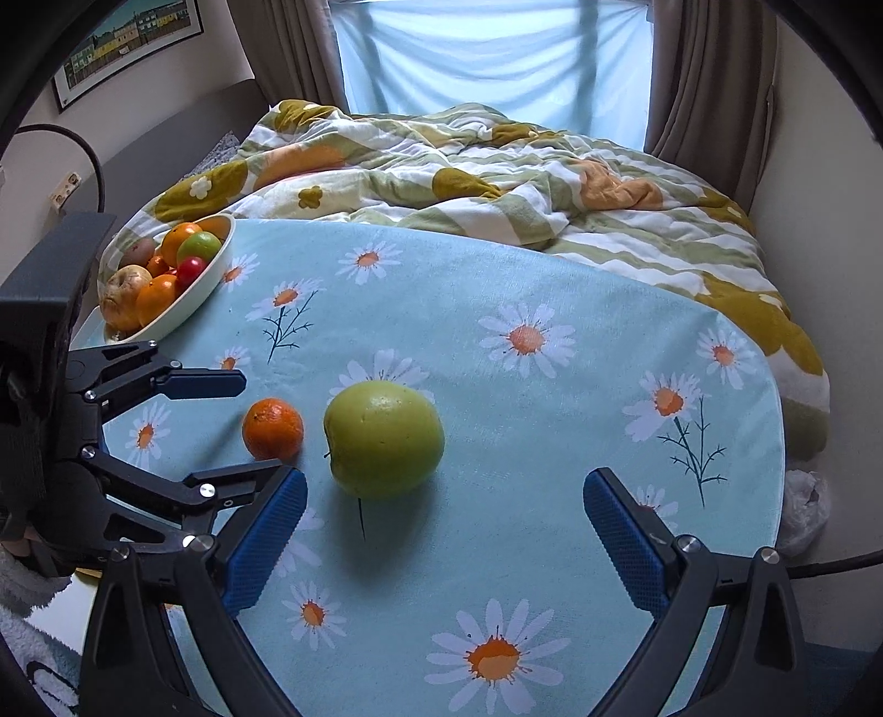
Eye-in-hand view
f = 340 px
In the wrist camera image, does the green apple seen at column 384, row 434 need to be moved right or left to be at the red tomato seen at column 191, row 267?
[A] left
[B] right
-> A
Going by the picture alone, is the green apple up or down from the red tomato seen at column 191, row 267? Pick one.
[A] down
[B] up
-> A
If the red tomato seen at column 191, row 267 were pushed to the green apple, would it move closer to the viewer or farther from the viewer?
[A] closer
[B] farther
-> A
